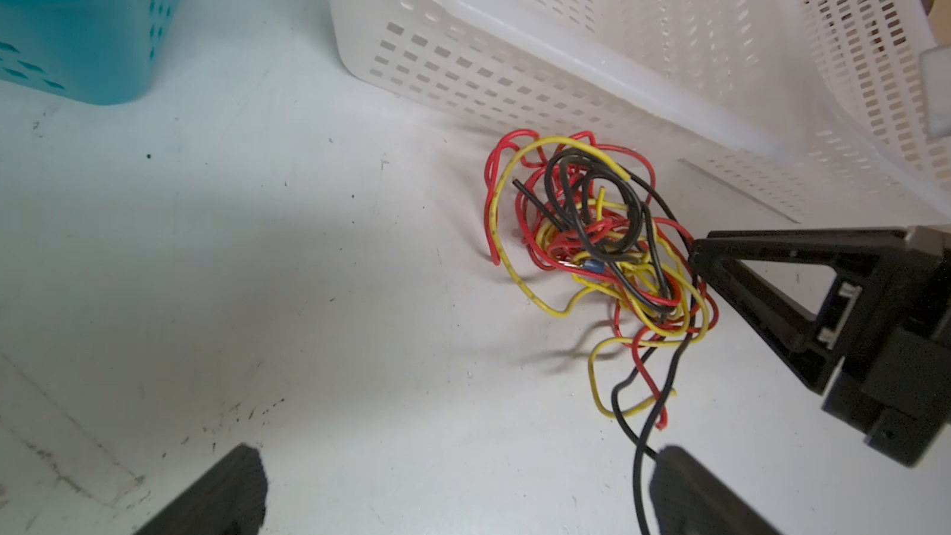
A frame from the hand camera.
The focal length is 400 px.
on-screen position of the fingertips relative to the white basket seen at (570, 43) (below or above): Below.
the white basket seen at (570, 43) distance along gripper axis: 0.088 meters.
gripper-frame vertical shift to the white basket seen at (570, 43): 0.084 meters up.
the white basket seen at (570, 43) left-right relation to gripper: Right.
